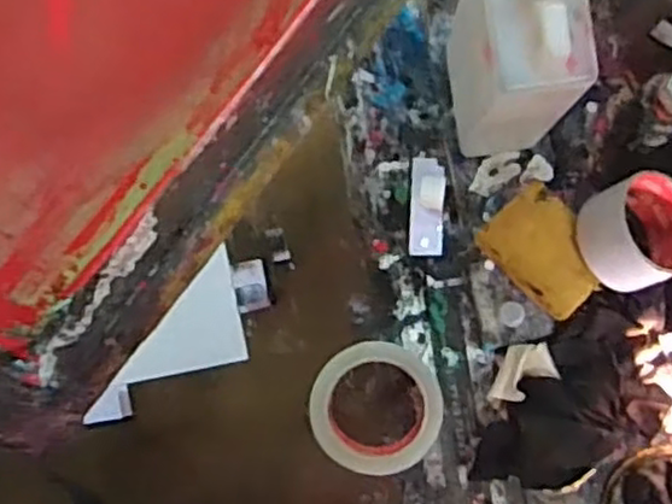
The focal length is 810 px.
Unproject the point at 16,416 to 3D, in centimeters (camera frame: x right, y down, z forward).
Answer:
(-16.2, 8.5, 41.1)

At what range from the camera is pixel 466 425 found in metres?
0.672

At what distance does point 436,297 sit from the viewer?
689 mm

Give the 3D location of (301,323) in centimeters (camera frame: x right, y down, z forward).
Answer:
(-2.9, 6.4, 69.1)

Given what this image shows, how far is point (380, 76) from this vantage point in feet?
2.318

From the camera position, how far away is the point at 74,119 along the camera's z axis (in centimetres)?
41.7

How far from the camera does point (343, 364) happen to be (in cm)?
63.8

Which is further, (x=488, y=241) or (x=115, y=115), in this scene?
(x=488, y=241)

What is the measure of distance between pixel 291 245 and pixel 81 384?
29.6cm

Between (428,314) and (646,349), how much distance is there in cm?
18.5

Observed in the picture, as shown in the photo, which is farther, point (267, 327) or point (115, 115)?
point (267, 327)

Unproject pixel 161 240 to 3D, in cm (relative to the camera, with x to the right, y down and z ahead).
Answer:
(-9.5, -0.4, 45.3)

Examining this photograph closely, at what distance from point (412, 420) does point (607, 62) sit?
1.110ft

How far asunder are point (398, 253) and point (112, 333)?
0.312 meters

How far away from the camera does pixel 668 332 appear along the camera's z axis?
65.6 cm

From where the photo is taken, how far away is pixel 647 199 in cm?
65.2

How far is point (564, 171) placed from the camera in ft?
2.213

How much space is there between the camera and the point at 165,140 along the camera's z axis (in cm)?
45.9

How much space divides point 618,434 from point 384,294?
225 millimetres

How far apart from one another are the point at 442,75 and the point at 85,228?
1.189 ft
